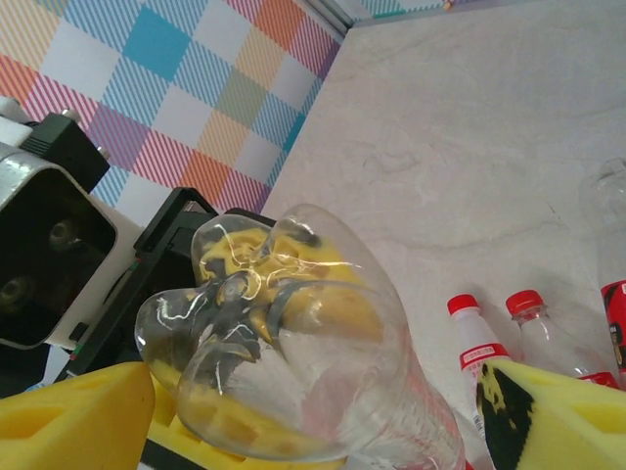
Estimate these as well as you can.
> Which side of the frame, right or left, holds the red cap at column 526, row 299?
right
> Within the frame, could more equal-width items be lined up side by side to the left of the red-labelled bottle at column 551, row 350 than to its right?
yes
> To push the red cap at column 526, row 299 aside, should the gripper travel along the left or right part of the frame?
right
